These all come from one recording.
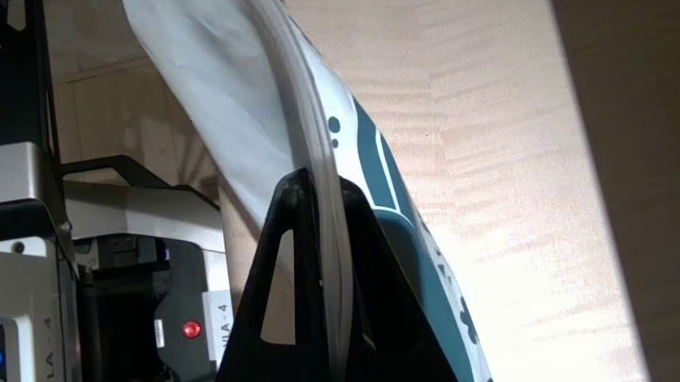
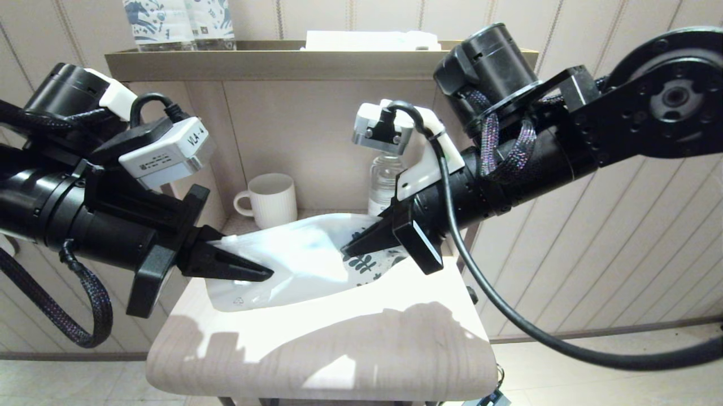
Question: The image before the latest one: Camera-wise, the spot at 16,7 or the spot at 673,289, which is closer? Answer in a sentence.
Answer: Of the spot at 16,7 and the spot at 673,289, the one in front from the camera's view is the spot at 673,289.

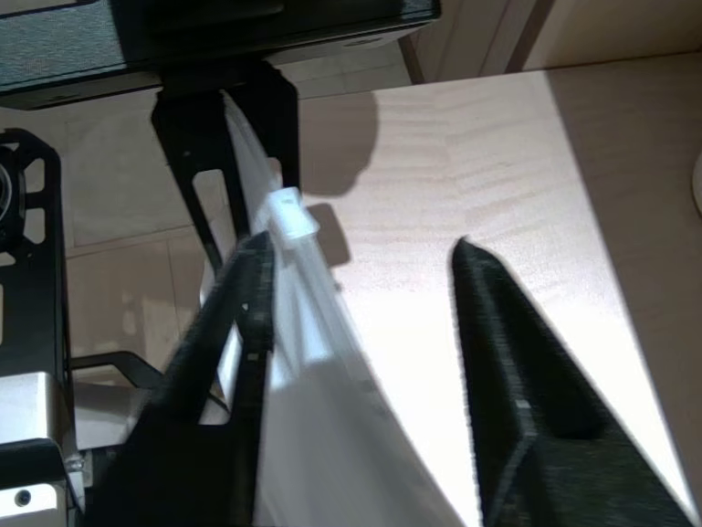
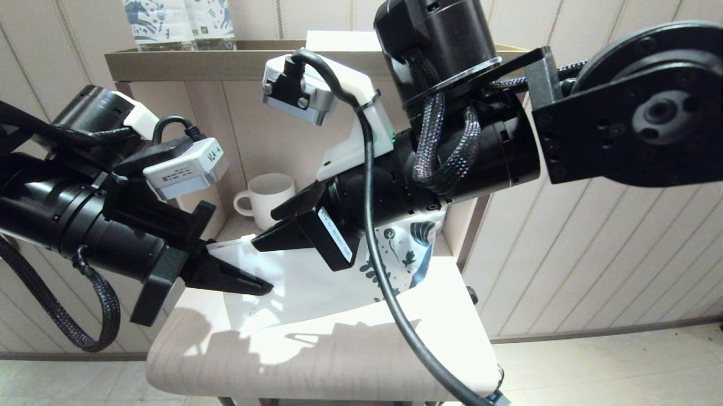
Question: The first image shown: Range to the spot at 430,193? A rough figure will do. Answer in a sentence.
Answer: From where the picture was taken, the spot at 430,193 is about 0.30 meters away.

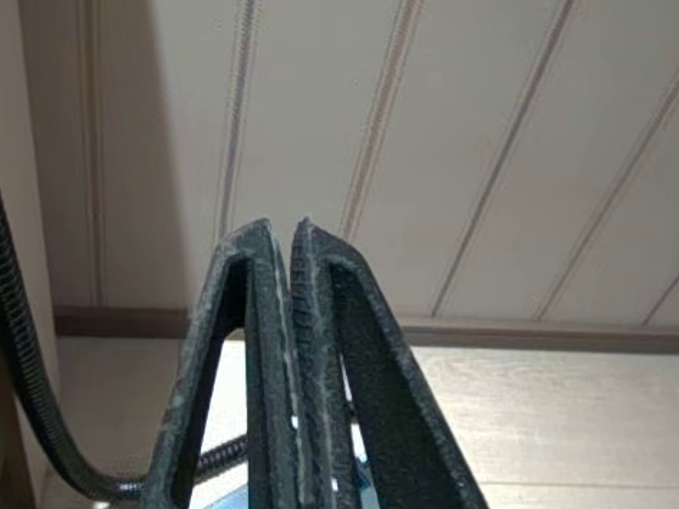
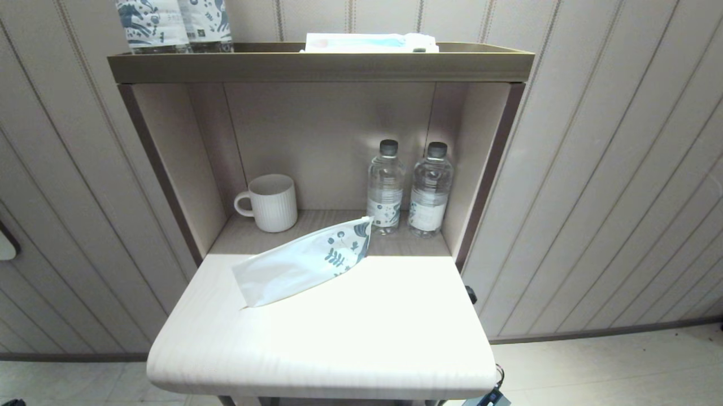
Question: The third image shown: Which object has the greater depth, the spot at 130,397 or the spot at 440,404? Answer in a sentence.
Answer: Given the spot at 130,397 and the spot at 440,404, the farther one from the lens is the spot at 130,397.

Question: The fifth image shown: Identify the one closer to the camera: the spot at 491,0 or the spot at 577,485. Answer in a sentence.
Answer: For the spot at 491,0 versus the spot at 577,485, closer to the camera is the spot at 491,0.

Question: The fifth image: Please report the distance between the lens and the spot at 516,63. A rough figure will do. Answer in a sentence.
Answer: The camera's distance to the spot at 516,63 comes out to 0.87 meters.

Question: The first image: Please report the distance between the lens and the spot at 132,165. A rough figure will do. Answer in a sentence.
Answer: The spot at 132,165 has a depth from the camera of 0.85 meters.

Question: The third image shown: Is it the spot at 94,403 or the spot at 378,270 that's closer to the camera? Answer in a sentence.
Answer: Comparing the spot at 94,403 and the spot at 378,270, the smaller distance from the camera belongs to the spot at 378,270.

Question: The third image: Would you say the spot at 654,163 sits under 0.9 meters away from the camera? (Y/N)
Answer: Y

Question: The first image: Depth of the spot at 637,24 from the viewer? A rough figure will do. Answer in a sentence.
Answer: The photo places the spot at 637,24 at a depth of 0.33 meters.

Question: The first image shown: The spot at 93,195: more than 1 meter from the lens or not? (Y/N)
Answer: N

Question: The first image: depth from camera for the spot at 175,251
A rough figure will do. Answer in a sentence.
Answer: The camera sees the spot at 175,251 at a depth of 0.80 meters.

